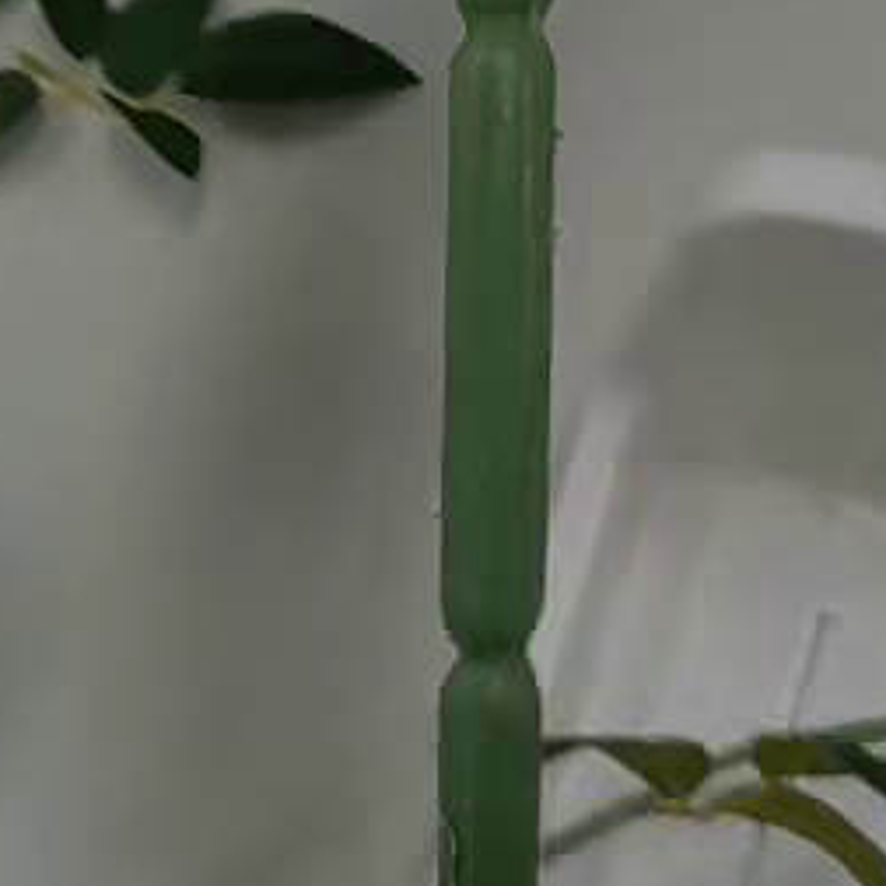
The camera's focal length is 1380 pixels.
If I push the broad dark leaf at (253, 57) from its left side, will it move away from the centre or toward the centre of the photo?
toward the centre
To push the broad dark leaf at (253, 57) off the farther of the photo's left and right edges, which side of it do I poke, left or right?
left
